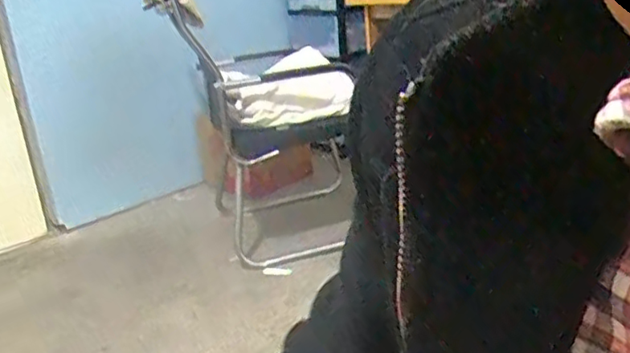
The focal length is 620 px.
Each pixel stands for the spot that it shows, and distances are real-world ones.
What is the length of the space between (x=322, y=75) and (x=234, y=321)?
28.03 inches

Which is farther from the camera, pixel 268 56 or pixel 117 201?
pixel 117 201

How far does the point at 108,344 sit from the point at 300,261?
1.953 ft

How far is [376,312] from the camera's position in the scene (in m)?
0.46

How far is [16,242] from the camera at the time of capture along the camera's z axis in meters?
2.01

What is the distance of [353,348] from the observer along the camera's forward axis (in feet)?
1.49

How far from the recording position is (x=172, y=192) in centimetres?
251.3

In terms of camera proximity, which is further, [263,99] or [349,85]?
[349,85]

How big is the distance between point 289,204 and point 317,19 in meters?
0.74

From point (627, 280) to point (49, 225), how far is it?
2198mm

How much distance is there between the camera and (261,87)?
1.60 metres

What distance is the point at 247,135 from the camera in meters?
1.64

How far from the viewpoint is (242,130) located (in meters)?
1.64

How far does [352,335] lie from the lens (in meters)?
0.45

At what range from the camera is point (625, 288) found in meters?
0.18

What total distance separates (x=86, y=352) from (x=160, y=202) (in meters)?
1.02

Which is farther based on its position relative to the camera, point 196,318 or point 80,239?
point 80,239

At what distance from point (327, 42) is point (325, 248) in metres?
0.63

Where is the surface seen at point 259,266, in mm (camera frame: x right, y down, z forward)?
(-163, 264, 1808)

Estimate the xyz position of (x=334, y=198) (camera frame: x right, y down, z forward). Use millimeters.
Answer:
(69, 78, 2175)

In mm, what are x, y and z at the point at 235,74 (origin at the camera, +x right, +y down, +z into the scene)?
(-201, -260, 1571)

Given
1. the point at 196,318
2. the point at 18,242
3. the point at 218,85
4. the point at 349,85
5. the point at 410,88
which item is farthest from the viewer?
the point at 18,242

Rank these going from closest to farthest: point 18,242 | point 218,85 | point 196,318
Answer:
point 218,85 < point 196,318 < point 18,242
